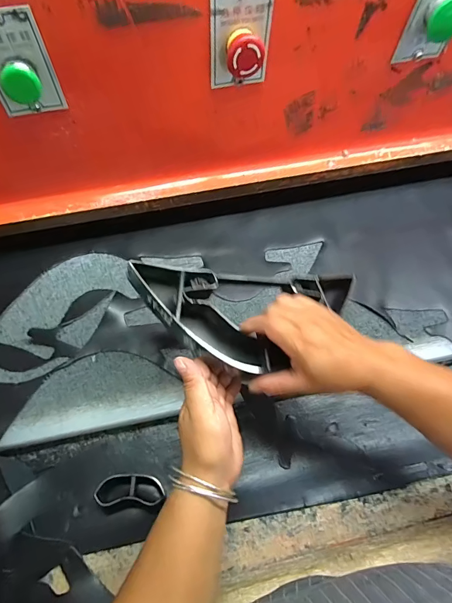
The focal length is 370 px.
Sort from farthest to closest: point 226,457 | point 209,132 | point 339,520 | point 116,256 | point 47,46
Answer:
point 116,256, point 209,132, point 339,520, point 47,46, point 226,457

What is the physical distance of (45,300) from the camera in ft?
1.716

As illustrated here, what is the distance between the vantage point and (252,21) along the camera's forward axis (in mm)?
382

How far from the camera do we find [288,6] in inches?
15.06

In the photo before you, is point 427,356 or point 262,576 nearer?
point 262,576

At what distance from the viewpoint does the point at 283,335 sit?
352mm

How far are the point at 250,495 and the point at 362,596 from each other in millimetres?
214

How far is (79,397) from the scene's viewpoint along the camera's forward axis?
0.462 m

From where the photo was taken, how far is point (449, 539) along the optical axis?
15.60 inches

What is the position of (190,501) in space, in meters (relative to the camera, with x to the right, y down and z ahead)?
(-0.031, 0.175, 0.307)

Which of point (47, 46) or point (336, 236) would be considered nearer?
point (47, 46)

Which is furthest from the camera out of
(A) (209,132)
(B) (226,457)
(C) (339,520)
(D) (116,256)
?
(D) (116,256)

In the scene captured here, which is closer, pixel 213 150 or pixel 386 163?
pixel 213 150

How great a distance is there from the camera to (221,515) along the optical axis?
0.318m

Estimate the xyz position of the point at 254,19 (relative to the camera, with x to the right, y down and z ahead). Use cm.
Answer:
(2.6, -26.4, 38.1)

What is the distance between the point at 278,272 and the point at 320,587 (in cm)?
39.1

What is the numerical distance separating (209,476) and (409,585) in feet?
0.538

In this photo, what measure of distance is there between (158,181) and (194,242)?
0.335 feet

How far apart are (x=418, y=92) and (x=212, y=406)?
47.9 cm

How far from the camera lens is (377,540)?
0.402 meters

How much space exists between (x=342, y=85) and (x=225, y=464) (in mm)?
450

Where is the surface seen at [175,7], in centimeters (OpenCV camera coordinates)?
(-4.6, -26.0, 35.9)

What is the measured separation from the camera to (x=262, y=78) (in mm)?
436
